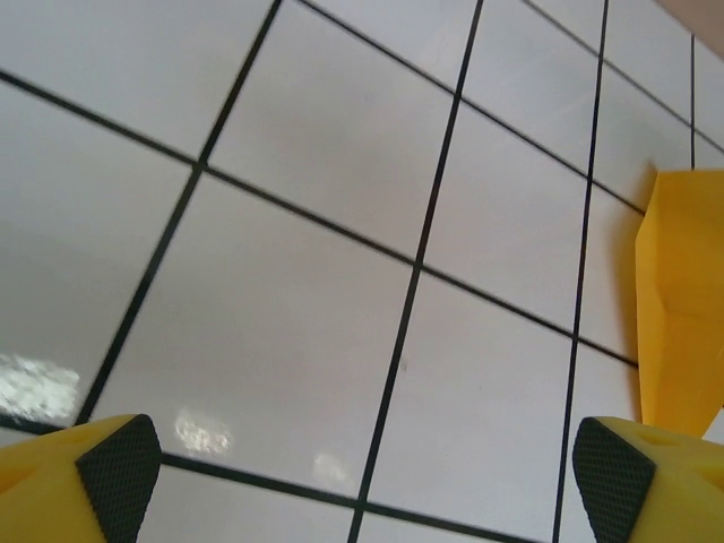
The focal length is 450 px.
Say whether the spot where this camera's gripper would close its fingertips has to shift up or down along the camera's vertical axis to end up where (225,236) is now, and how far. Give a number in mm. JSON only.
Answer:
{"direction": "up", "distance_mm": 48}

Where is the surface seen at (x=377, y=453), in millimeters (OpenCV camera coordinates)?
(7, 70, 173)

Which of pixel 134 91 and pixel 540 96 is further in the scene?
pixel 540 96

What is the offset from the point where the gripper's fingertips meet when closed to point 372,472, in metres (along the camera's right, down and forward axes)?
(0.003, 0.042, 0.077)

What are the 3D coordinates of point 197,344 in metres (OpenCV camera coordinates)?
(-0.056, 0.024, 0.155)

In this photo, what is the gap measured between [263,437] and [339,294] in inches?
2.39

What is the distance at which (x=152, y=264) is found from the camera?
154mm

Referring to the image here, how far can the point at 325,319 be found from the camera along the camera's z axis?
0.177 m

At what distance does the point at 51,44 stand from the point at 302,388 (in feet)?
0.499

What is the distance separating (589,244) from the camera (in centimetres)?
25.4

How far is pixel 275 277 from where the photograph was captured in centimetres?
17.2

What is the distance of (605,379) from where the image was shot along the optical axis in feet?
0.773

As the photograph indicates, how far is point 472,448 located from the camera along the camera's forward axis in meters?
0.192

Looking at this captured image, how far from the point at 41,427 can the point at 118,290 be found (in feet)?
0.150

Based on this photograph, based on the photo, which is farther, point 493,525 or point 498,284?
point 498,284

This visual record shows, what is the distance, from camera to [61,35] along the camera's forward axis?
0.521 feet

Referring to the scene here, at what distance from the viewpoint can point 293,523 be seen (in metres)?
0.155

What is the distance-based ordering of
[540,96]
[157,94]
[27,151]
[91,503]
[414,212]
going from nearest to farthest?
[91,503] < [27,151] < [157,94] < [414,212] < [540,96]

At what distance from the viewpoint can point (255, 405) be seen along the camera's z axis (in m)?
0.158

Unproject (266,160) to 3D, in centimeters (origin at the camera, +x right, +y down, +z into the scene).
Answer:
(-3.8, -4.6, 18.1)

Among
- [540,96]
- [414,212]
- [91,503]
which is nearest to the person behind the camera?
[91,503]

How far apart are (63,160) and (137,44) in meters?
0.055

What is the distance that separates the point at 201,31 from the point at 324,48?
0.054 m

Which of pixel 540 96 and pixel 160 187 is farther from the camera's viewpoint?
pixel 540 96

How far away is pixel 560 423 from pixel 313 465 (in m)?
0.126

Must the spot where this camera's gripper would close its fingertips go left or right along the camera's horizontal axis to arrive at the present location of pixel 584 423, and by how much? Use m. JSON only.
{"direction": "right", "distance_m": 0.044}

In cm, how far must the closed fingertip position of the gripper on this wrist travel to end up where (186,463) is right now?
8.2
